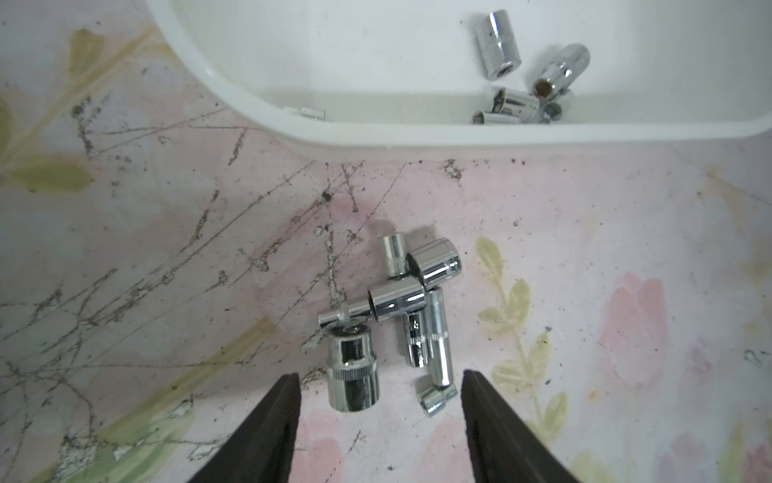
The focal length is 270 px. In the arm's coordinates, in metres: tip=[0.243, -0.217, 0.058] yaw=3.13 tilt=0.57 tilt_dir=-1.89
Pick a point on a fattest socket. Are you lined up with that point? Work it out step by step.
Fattest socket: pixel (352, 368)
Going straight down, the gripper lands at: (370, 361)
Gap right in the picture: about -0.008 m
Gap up in the picture: about -0.002 m
Picture right, in the arm's axes = (cos(yaw), sin(yaw)) = (cos(3.13), sin(3.13)) = (-1.000, 0.012)
Picture up, in the arm's axes = (-sin(yaw), cos(yaw)) = (-0.012, -1.000)
Move = gap right * picture right + gap up * picture up = -0.008 * (-1.000, 0.012) + (-0.002) * (-0.012, -1.000) = (0.008, 0.002) m
Target = tip + move = (0.243, -0.217) + (0.008, 0.002) = (0.251, -0.215) m
Distance to move = sqrt(0.008^2 + 0.002^2) = 0.008 m
Lined up (within 0.02 m)? 0.008 < 0.02, so yes
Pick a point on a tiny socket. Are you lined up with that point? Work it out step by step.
Tiny socket: pixel (434, 402)
Going straight down, the gripper lands at: (370, 361)
Gap right in the picture: about 0.034 m
Gap up in the picture: about -0.025 m
Picture right, in the arm's axes = (cos(yaw), sin(yaw)) = (cos(3.13), sin(3.13)) = (-1.000, 0.012)
Picture up, in the arm's axes = (-sin(yaw), cos(yaw)) = (-0.012, -1.000)
Move = gap right * picture right + gap up * picture up = 0.034 * (-1.000, 0.012) + (-0.025) * (-0.012, -1.000) = (-0.034, 0.025) m
Target = tip + move = (0.243, -0.217) + (-0.034, 0.025) = (0.209, -0.192) m
Distance to move = sqrt((-0.034)^2 + 0.025^2) = 0.042 m
Lined up (within 0.02 m)? 0.042 >= 0.02, so no
